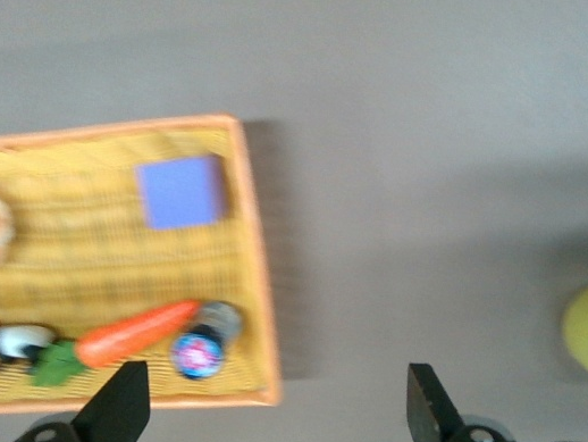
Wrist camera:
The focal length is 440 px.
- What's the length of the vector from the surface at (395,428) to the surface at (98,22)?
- 546 millimetres
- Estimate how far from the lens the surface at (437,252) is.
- 460 millimetres
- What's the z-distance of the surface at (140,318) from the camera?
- 475 millimetres
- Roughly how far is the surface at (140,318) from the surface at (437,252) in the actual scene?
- 325 millimetres
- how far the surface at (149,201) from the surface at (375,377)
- 307 millimetres
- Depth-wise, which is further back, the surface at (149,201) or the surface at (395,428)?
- the surface at (395,428)
